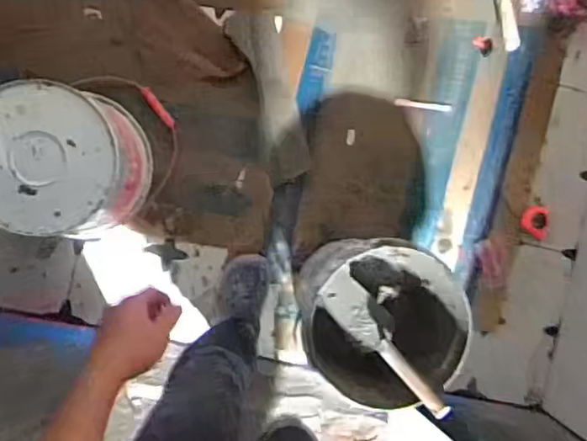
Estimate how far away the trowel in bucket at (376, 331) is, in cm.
117.5
